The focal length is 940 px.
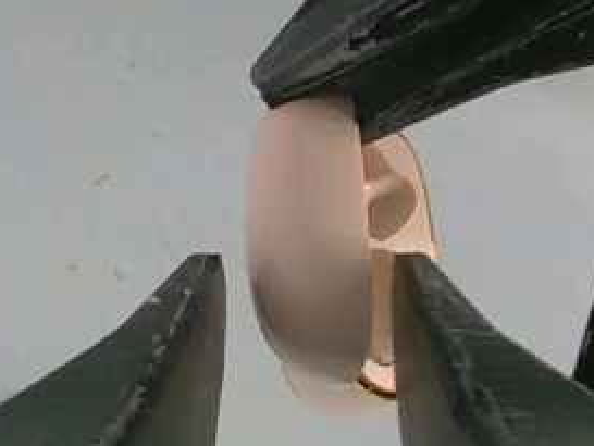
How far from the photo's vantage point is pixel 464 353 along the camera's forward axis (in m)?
0.100

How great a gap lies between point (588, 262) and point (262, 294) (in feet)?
1.191

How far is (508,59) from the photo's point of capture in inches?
5.34

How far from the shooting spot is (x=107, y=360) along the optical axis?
10.0 cm

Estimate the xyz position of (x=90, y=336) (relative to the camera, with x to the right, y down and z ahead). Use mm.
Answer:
(-77, 42, 354)

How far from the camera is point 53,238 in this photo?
353mm

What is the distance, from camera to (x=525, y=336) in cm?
44.7

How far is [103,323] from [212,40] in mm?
128

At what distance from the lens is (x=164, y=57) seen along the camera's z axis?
15.18 inches

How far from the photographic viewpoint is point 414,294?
12.1cm

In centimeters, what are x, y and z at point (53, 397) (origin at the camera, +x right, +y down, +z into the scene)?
(-2.3, 1.6, 9.1)

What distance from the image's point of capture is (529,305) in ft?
1.484

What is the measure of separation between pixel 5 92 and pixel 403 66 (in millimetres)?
246

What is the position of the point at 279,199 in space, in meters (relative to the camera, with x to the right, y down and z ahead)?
(-0.003, -0.004, 0.147)

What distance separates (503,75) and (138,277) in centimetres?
24.9

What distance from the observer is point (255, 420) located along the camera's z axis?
1.240 feet
